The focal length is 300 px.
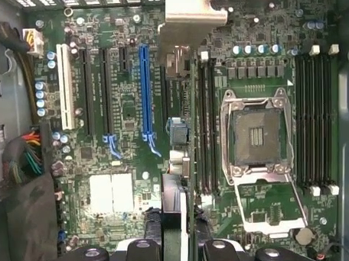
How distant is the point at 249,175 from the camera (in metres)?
0.322

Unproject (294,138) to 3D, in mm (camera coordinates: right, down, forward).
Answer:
(129, 9, 332)

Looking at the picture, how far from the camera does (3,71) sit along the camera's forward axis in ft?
0.843

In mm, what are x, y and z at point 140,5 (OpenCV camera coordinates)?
(-35, -129, 308)

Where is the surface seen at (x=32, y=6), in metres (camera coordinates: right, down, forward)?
(-0.139, -0.122, 0.286)

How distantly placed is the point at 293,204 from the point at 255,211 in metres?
0.043

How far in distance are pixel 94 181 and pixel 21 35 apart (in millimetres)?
166

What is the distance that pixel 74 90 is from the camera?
0.309m

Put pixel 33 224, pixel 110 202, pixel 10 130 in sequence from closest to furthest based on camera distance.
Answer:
pixel 33 224 < pixel 10 130 < pixel 110 202

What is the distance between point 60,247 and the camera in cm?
31.8

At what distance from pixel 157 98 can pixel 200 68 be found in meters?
0.055

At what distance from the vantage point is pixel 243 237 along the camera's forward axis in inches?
13.21

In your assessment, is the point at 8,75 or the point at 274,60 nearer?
the point at 8,75

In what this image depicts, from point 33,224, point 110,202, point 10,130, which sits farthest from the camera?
point 110,202

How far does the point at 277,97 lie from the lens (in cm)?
32.3

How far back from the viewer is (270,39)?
0.320 m

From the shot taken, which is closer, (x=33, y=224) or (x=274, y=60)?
(x=33, y=224)

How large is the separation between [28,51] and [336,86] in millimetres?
314

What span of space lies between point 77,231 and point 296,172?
0.247m

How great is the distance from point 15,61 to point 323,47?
0.303 m

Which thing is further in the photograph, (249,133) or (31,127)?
(249,133)

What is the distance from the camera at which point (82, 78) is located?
0.308 meters

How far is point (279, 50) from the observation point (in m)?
0.321
